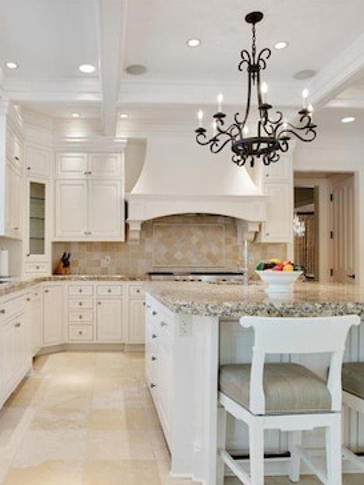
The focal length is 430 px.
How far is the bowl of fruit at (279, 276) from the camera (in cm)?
225.0
